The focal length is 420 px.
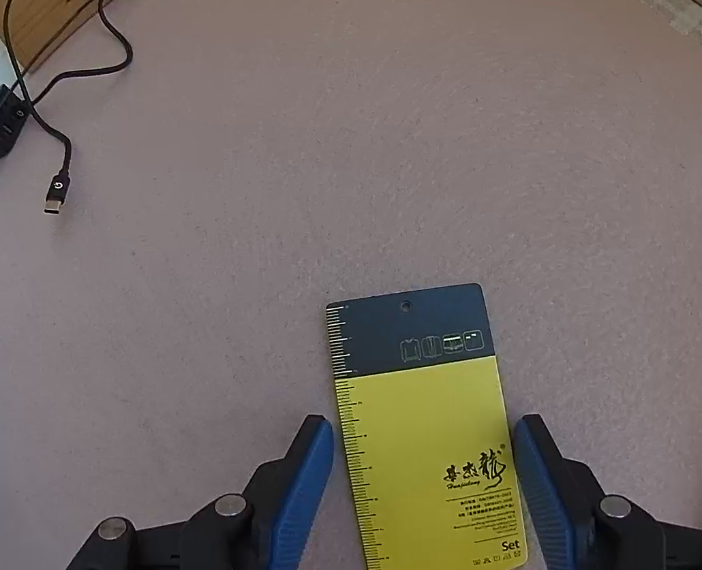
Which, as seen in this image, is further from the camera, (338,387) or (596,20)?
(596,20)

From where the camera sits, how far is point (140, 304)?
0.498ft

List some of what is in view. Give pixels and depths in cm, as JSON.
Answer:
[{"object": "pink felt-covered table", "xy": [420, 117], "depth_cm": 15.3}]

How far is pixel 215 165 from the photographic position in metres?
0.17

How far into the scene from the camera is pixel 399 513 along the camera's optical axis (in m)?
0.11

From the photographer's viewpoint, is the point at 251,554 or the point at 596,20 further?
the point at 596,20

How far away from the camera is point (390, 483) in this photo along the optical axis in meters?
0.11

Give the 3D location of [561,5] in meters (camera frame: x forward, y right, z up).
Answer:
(0.166, 0.102, 0.153)

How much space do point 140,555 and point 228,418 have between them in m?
0.07

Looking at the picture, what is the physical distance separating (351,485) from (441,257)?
7.8 centimetres

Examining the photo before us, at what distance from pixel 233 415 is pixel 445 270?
8.4 centimetres

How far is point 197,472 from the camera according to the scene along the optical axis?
0.421 ft

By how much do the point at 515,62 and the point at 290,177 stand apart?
0.11 m

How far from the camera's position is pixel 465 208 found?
13.8cm

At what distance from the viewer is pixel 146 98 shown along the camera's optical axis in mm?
192

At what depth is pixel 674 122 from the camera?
0.13 metres

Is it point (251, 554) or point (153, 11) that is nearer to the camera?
point (251, 554)

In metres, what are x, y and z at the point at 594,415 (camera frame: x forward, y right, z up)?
(0.109, 0.074, -0.040)
